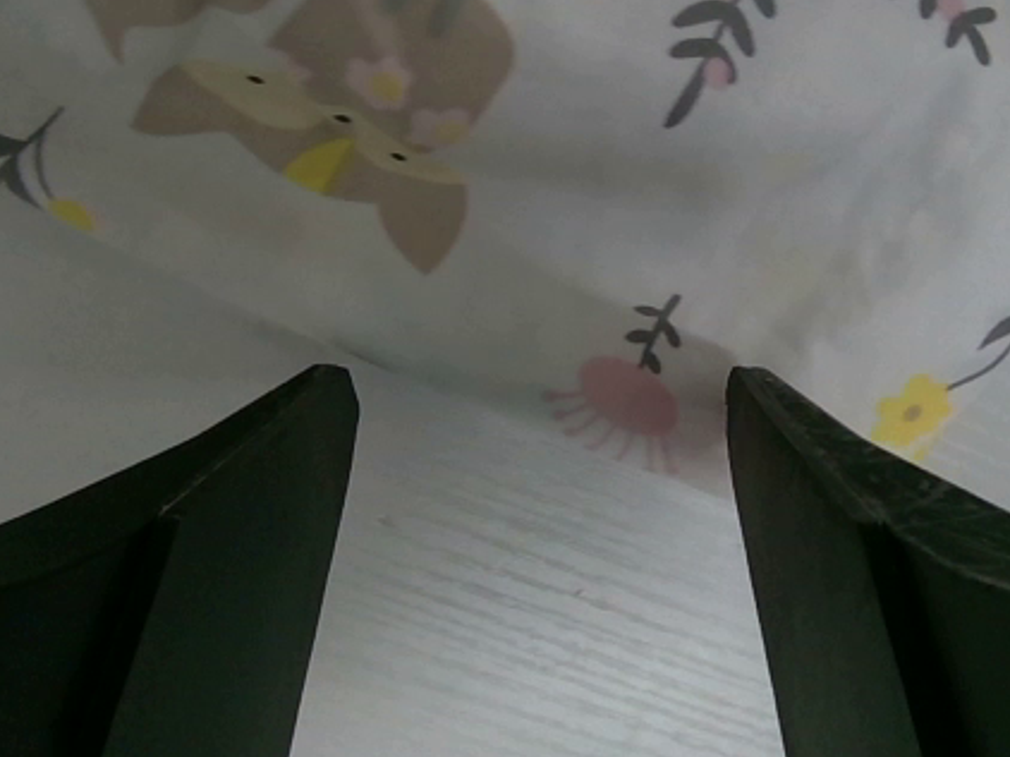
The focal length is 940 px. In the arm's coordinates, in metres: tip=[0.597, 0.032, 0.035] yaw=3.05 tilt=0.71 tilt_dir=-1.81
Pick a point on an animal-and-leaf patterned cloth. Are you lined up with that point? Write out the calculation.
Animal-and-leaf patterned cloth: at (546, 46)
Spot straight below the gripper: (531, 370)
Error right in the picture ≈ 0.001 m
Error up in the picture ≈ 0.051 m
Picture right, in the arm's axes = (cos(yaw), sin(yaw)) = (cos(3.05), sin(3.05)) = (-0.996, 0.091)
Picture up, in the arm's axes = (-sin(yaw), cos(yaw)) = (-0.091, -0.996)
Move = error right × picture right + error up × picture up = 0.001 × (-0.996, 0.091) + 0.051 × (-0.091, -0.996) = (-0.006, -0.051) m
Goal = tip + move = (0.597, 0.032) + (-0.006, -0.051) = (0.591, -0.019) m
Distance to move = √((-0.006)² + (-0.051)²) = 0.051 m
Lined up (within 0.02 m)? 0.051 ≥ 0.02, so no
